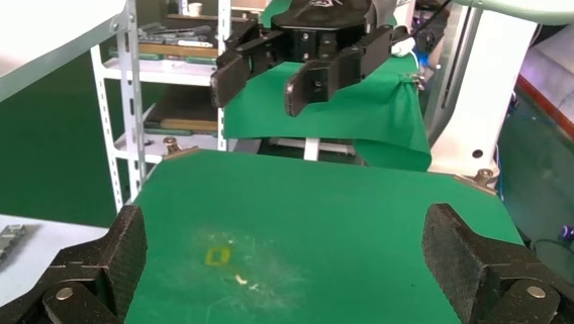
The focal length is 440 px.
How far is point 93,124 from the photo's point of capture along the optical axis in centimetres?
262.9

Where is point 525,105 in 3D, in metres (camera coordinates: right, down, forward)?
(1.997, -0.468, 3.876)

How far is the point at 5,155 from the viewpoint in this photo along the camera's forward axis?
7.275 ft

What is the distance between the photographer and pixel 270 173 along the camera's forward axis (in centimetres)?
78.5

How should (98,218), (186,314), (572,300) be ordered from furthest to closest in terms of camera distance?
(98,218) > (186,314) > (572,300)

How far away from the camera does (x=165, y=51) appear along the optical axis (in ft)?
5.58

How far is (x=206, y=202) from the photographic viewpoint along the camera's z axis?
685 mm

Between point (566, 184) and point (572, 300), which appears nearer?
point (572, 300)

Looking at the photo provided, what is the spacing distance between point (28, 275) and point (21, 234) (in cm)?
10.7

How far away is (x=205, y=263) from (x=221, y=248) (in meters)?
0.04

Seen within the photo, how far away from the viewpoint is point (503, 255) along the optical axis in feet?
0.41

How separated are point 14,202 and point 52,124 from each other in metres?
0.81

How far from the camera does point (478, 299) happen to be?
124 mm

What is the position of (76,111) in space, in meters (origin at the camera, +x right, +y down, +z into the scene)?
(-1.360, -0.326, 2.755)

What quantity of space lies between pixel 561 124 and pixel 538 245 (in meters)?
1.68

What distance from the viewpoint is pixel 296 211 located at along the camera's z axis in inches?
27.12

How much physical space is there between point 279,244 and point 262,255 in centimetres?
3.6

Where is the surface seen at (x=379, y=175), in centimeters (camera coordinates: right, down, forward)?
(16.7, 2.5, 81.8)

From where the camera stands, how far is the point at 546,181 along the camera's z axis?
2755 mm

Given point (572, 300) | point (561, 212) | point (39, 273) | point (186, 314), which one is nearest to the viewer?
point (572, 300)

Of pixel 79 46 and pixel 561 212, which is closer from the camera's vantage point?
pixel 79 46

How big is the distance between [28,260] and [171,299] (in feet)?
1.07

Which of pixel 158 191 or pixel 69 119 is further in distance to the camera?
pixel 69 119
